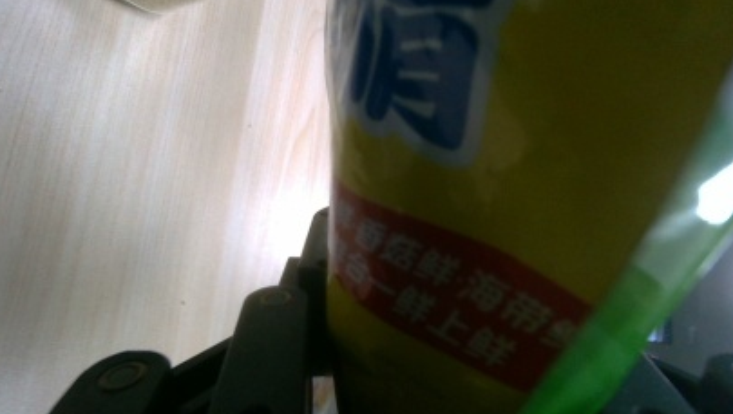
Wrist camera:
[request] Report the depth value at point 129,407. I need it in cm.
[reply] Roughly 5.4 centimeters from the viewpoint.
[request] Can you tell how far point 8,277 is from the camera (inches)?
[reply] Maybe 5.4 inches.
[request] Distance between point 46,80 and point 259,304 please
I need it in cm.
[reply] Just about 13.9 centimeters.
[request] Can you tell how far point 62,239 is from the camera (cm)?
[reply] Maybe 15.2 centimeters.
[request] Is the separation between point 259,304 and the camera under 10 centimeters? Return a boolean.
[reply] True
